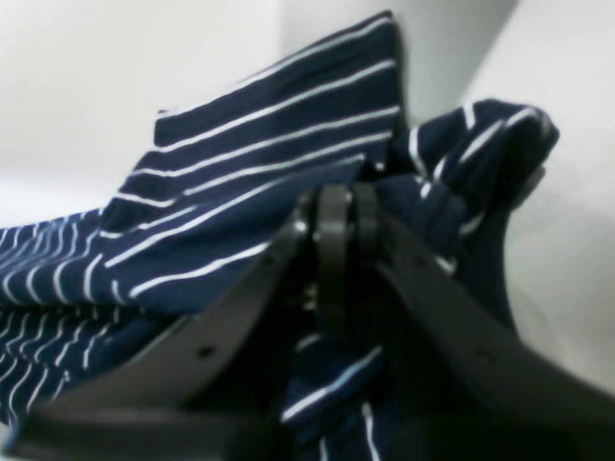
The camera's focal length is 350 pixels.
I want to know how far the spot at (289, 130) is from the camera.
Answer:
19.4 cm
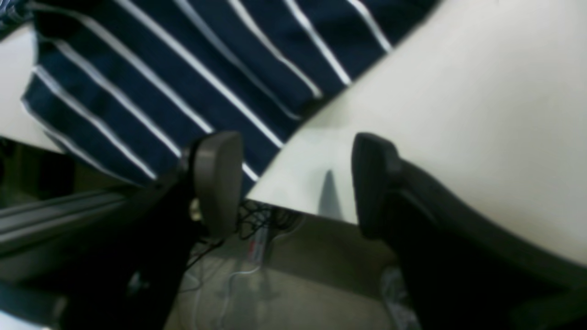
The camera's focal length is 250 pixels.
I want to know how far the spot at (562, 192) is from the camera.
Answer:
12.7 cm
